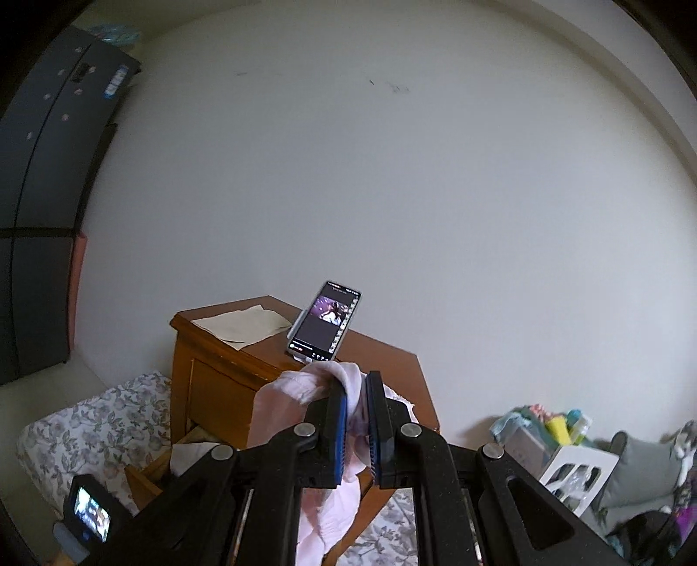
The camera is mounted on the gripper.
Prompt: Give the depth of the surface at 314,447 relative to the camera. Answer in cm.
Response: 7.4 centimeters

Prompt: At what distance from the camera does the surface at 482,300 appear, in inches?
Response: 27.4 inches

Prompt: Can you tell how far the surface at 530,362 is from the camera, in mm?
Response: 694 millimeters

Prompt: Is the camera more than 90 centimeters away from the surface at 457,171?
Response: Nope

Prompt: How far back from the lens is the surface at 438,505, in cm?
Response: 4.6 centimeters

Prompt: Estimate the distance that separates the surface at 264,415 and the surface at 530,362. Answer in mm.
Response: 840 millimeters

